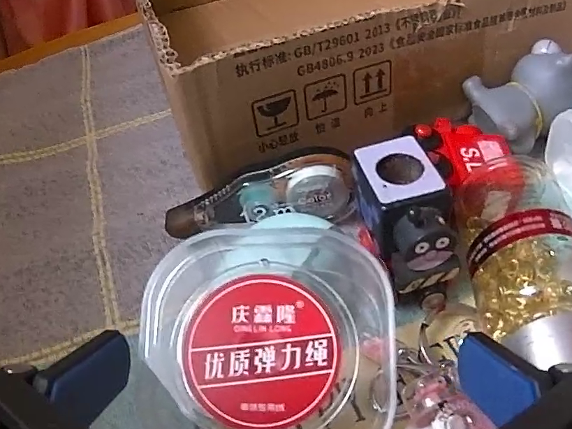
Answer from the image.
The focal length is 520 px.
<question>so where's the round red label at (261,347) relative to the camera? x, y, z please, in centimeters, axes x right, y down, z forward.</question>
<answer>(-1.0, 3.6, 13.5)</answer>
